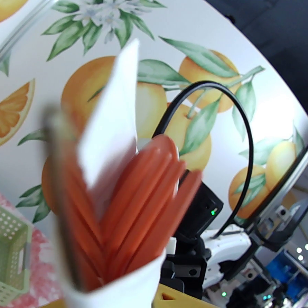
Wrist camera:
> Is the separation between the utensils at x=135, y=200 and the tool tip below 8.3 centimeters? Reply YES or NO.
YES
